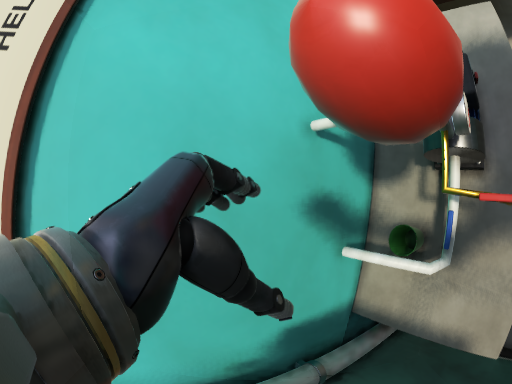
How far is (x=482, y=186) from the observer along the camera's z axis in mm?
400

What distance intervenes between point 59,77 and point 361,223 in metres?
0.780

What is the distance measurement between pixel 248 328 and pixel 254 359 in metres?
0.102

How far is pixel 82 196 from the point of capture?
0.280m

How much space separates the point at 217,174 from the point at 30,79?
0.333 meters

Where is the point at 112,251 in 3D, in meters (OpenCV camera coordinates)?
(-0.045, 0.019, 0.065)

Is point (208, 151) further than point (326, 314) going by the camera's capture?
No

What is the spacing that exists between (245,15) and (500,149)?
26.61 inches

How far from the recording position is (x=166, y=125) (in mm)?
347

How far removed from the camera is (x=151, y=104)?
33.0 cm

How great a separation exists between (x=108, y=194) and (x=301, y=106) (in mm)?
421

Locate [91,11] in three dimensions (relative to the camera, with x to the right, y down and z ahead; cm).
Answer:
(-27.2, -29.8, 24.9)

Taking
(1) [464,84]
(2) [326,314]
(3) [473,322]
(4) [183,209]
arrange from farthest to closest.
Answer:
(2) [326,314] > (3) [473,322] > (1) [464,84] > (4) [183,209]

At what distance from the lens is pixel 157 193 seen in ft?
0.309

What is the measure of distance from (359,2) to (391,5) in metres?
0.026

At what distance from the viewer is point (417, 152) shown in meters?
0.565

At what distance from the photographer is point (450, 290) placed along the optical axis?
0.430m

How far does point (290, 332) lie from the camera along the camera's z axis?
520 millimetres

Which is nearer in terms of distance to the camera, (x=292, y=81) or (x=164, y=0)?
(x=164, y=0)

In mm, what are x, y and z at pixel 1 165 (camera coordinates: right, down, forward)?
(-346, -36, 192)

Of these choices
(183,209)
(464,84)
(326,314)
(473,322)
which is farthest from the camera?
(326,314)

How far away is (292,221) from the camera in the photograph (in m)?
0.500

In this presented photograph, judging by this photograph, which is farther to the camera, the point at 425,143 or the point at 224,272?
the point at 425,143
